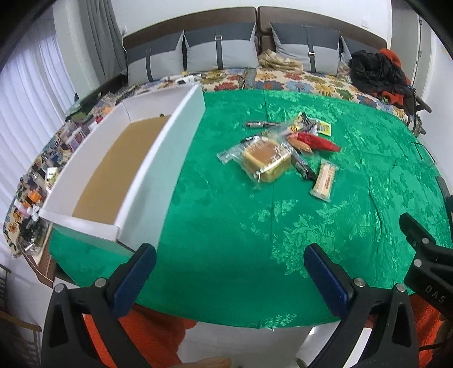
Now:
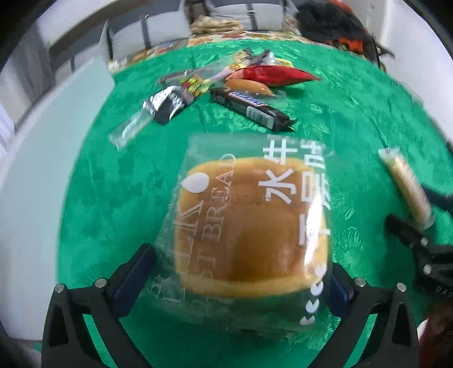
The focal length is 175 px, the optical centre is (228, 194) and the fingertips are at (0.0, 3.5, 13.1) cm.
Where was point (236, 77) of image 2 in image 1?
[293, 138]
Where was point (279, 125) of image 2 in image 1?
[308, 176]
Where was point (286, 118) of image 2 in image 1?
[313, 173]
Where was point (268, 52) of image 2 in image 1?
[314, 124]
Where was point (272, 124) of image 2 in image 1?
[305, 175]
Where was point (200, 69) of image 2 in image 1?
[272, 124]
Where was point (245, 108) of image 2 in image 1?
[295, 162]
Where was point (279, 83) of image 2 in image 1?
[316, 148]
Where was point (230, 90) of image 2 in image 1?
[290, 146]
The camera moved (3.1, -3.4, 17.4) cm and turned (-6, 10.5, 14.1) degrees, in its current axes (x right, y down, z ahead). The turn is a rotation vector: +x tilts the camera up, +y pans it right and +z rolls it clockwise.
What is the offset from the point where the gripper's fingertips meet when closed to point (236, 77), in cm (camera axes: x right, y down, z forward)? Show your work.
Same point in image 1: (293, 138)
Lens distortion: too large to triangulate
Estimated depth ≈ 20.1 cm
Right of the camera ≈ 1.0 cm
Down from the camera ≈ -16.1 cm
From the fingertips = (right, down, depth) - fingertips = (1.0, -16.1, 20.1) - (0.0, 3.5, 13.1) = (1.0, -19.6, 7.0) cm
Would closing now pinch that exact spot? no
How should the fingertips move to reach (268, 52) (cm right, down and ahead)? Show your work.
Same point in image 1: (314, 124)
Lens distortion: too large to triangulate
Estimated depth ≈ 18.4 cm
Right of the camera ≈ 5.7 cm
Down from the camera ≈ -20.3 cm
From the fingertips = (right, down, depth) - fingertips = (5.7, -20.3, 18.4) - (0.0, 3.5, 13.1) = (5.7, -23.8, 5.3) cm
Would closing now pinch that exact spot? no
